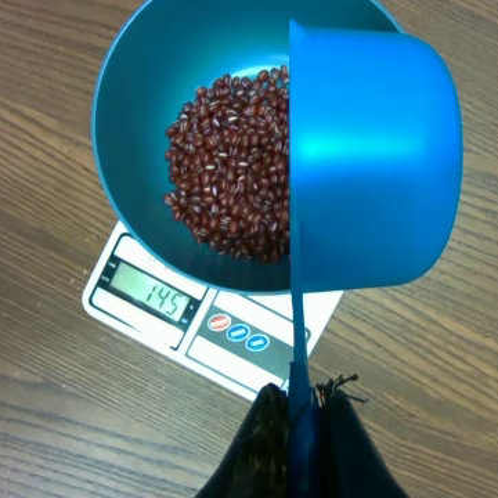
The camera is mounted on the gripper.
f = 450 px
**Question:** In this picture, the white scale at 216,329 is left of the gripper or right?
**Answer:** left

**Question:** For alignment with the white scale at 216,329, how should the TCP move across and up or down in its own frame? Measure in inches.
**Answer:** left by 2.7 in, down by 4.1 in

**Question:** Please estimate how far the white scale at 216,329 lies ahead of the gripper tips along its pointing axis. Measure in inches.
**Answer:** around 7.0 in

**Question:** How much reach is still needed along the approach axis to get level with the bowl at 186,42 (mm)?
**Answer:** around 204 mm

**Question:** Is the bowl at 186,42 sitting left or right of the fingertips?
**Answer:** left

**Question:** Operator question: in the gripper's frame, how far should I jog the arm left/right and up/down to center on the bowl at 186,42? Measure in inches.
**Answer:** left by 2.9 in, up by 2.8 in

